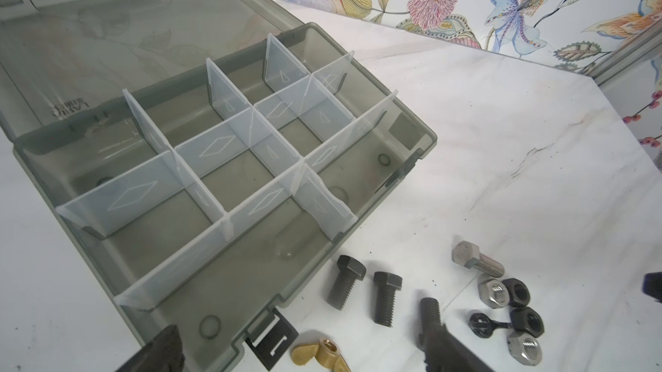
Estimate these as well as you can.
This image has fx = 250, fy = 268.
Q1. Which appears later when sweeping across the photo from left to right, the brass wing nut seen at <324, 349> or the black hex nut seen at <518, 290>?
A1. the black hex nut

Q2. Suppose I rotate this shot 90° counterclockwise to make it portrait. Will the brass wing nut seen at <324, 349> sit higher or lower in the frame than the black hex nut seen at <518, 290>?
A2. lower

